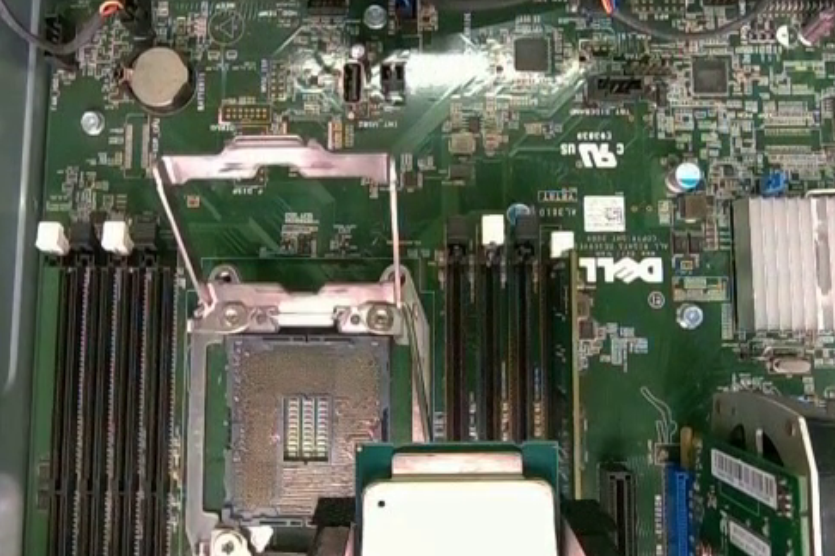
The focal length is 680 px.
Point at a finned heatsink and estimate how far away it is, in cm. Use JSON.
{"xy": [813, 256], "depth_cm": 20.6}
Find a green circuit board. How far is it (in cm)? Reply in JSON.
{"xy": [497, 127], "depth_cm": 22.2}
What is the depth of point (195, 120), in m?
0.225
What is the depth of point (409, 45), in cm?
22.5
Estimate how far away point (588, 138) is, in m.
0.220
